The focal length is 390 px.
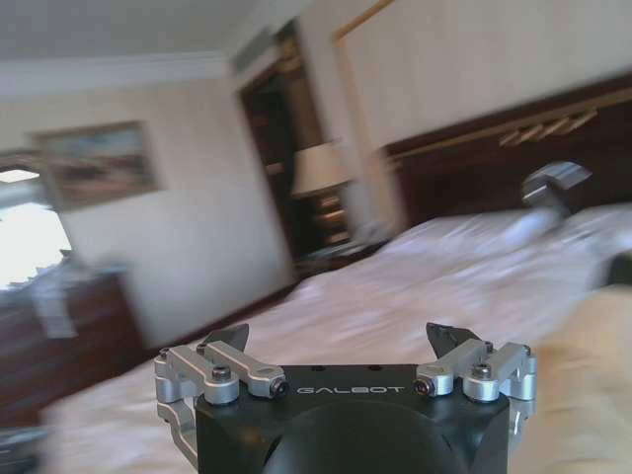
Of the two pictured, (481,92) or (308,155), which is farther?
(308,155)

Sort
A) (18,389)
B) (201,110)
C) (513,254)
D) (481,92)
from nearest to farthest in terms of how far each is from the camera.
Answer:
(513,254), (481,92), (18,389), (201,110)

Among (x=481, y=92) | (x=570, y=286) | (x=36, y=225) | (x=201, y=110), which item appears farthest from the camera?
(x=201, y=110)

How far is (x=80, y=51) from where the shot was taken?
9.594ft

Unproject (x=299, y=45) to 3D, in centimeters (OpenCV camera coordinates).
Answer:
(-13.4, -146.3, 288.9)

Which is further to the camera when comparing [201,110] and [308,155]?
[201,110]

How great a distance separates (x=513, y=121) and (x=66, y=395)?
313.4 cm

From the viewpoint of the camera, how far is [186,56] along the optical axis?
355.0 cm

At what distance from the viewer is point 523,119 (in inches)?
71.81

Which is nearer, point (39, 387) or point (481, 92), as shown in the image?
point (481, 92)

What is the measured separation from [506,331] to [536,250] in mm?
458

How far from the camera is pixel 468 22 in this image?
6.313ft

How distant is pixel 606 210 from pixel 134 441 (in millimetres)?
1869

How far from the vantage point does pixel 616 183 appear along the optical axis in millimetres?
1633

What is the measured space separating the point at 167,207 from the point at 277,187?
1.083 m

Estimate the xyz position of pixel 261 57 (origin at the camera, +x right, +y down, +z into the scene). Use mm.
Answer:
(-486, -1584, 3329)

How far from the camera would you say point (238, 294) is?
12.481 ft

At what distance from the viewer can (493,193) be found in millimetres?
2060

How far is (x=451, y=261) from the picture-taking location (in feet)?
5.216

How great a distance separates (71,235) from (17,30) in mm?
1406

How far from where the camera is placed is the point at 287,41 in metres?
2.961

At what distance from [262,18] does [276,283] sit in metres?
2.424

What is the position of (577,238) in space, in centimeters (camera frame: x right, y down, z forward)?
(94.6, -1.3, 140.8)
